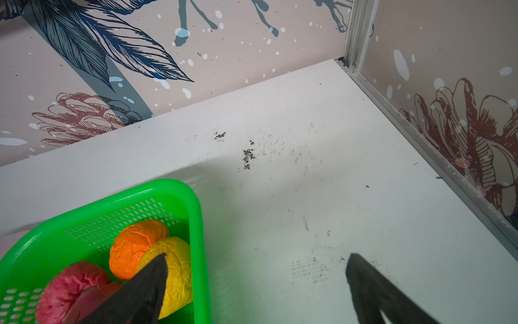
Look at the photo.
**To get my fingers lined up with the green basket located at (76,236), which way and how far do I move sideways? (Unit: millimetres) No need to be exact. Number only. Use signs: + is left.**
263

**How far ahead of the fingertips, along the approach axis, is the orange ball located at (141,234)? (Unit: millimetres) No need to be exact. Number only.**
109

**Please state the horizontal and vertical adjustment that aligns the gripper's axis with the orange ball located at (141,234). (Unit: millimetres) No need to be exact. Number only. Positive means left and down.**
155, 101

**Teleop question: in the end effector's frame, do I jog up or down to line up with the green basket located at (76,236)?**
down

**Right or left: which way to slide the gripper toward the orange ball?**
left

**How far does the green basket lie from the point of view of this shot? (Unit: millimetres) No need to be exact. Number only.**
261

